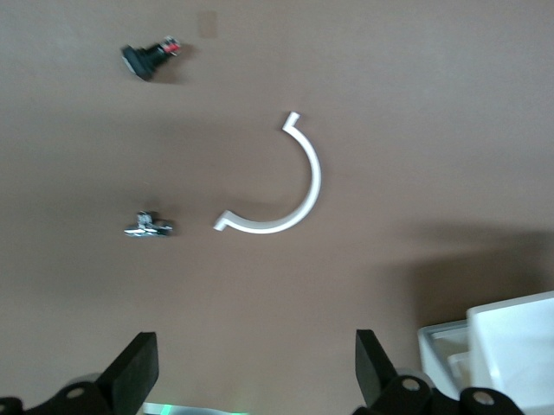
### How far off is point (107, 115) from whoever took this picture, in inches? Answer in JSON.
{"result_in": 17.6}

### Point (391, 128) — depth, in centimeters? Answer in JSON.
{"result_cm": 44.9}

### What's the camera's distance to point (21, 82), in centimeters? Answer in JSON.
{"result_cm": 43.3}

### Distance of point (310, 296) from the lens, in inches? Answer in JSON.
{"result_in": 21.4}

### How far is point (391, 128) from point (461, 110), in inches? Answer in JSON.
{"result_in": 3.7}

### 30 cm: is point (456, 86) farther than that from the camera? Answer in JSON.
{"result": true}

